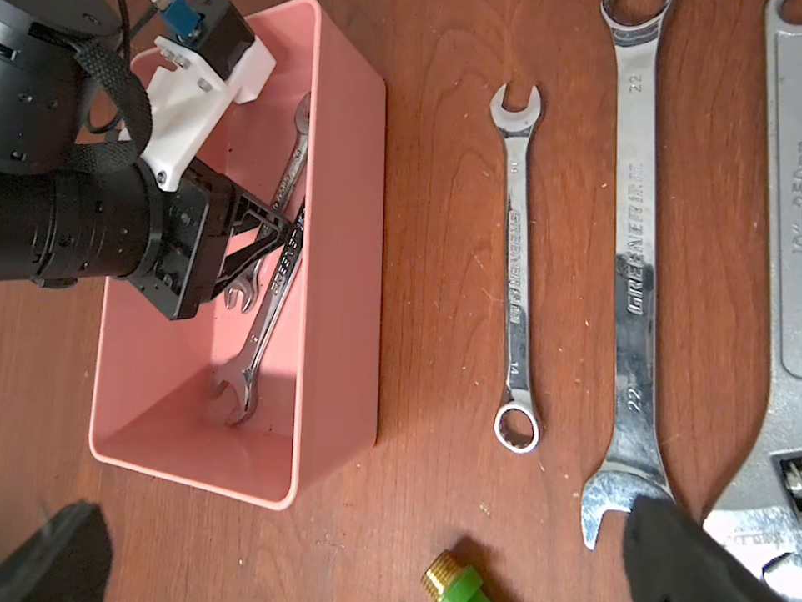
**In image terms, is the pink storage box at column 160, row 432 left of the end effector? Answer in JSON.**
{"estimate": true}

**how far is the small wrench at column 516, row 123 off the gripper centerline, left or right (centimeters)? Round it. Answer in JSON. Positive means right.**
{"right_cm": 7}

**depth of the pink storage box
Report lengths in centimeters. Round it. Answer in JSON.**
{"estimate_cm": 35}

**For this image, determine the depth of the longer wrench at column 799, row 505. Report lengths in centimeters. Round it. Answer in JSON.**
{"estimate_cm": 21}

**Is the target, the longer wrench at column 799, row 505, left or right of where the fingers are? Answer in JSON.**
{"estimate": "right"}

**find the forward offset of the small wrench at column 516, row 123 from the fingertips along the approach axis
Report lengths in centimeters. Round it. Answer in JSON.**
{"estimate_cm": 23}

